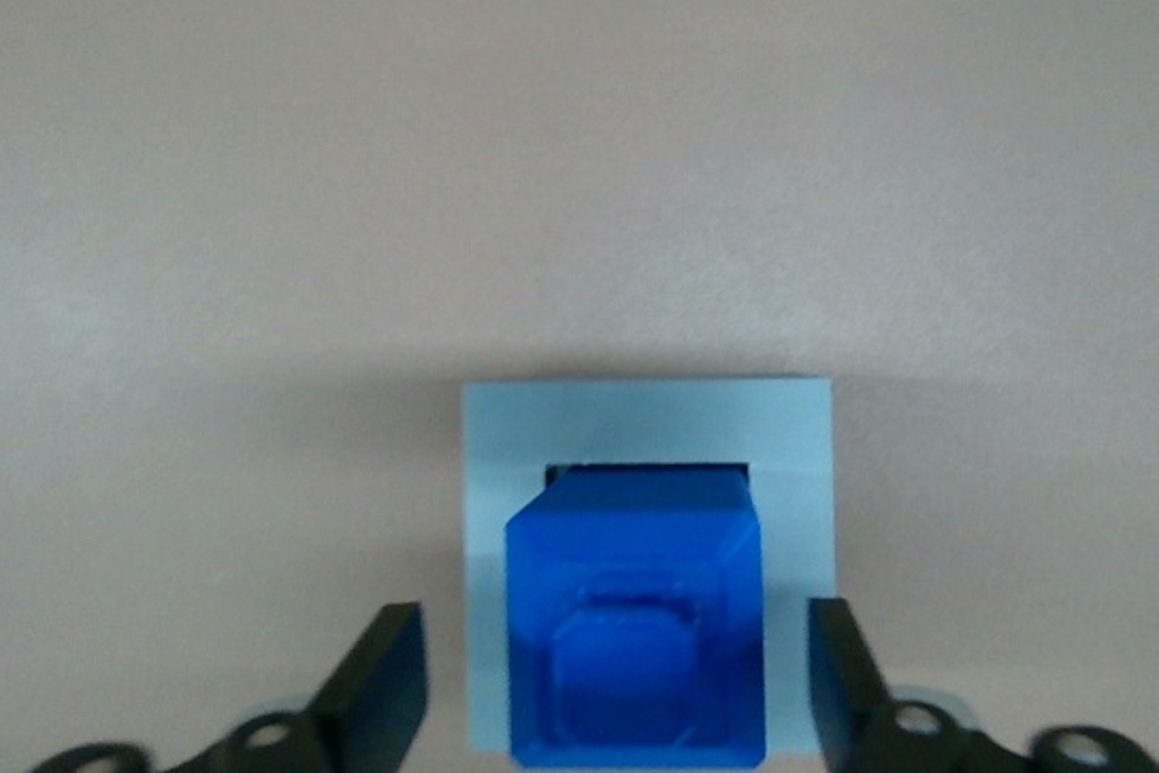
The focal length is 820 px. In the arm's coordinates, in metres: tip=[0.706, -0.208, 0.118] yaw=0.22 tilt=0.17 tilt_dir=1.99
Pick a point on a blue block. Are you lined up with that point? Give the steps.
Blue block: pixel (633, 561)
Going straight down, the gripper lands at: (622, 608)
Error right in the picture ≈ 0.003 m
Error up in the picture ≈ 0.012 m
Picture right, in the arm's axes = (cos(yaw), sin(yaw)) = (cos(0.22), sin(0.22)) = (0.976, 0.218)
Picture up, in the arm's axes = (-sin(yaw), cos(yaw)) = (-0.218, 0.976)
Move = error right × picture right + error up × picture up = 0.003 × (0.976, 0.218) + 0.012 × (-0.218, 0.976) = (0.000, 0.012) m
Goal = tip + move = (0.706, -0.208) + (0.000, 0.012) = (0.706, -0.196) m
Distance to move = √(0.000² + 0.012²) = 0.012 m
Lined up (within 0.02 m)? 0.012 < 0.02, so yes
